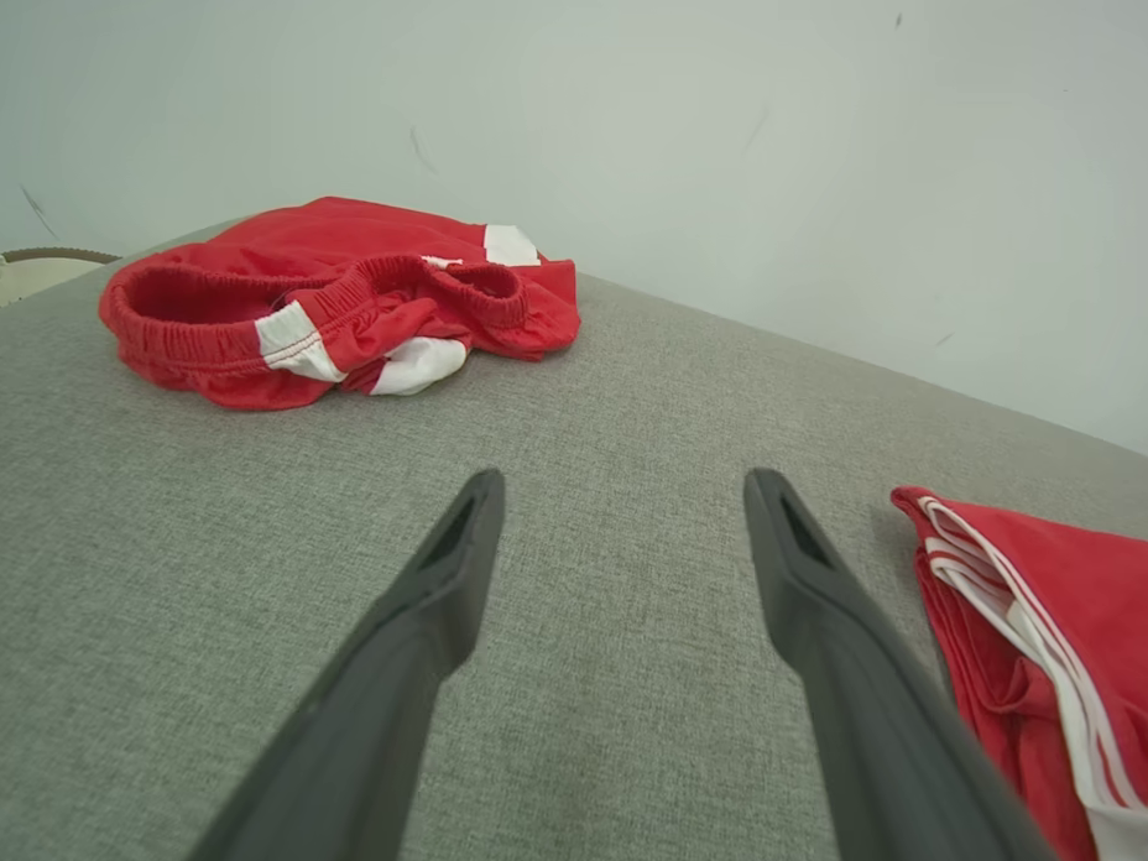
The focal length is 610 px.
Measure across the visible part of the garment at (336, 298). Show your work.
Actual span ≈ 22.6 cm
Endpoints: (107, 325), (574, 272)
Span in pixels = sqrt((574 - 107)^2 + (325 - 272)^2) = 470 px
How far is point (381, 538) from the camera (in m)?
0.196
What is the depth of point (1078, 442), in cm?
43.5
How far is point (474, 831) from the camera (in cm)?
14.4
